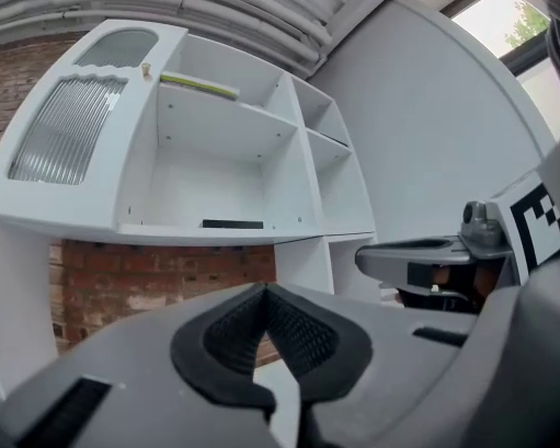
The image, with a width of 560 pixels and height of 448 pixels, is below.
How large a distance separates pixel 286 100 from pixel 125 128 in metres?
0.505

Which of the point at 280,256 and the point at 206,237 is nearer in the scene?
the point at 206,237

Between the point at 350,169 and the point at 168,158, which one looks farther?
the point at 350,169

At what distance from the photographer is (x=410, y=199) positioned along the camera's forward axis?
2.314 feet

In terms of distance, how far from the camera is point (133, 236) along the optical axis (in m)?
0.198

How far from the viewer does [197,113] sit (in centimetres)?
32.9

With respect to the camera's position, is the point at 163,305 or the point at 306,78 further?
the point at 306,78

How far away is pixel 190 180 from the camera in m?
0.464

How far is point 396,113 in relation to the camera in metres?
0.703

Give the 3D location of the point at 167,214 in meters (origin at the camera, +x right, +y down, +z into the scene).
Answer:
(-0.323, -0.023, 0.413)

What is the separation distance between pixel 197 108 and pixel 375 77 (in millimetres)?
1139

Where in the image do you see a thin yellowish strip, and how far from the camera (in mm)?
(200,87), 269 mm

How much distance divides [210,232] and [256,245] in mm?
374

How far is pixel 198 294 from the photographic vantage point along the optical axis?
18.80 inches

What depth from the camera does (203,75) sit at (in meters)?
0.436

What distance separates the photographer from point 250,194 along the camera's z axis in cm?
58.0

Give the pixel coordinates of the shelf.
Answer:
(190,233)

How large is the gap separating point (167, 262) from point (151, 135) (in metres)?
0.366

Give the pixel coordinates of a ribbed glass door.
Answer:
(64, 128)

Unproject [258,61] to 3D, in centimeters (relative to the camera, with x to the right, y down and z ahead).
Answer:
(-7.0, -59.2, 43.6)
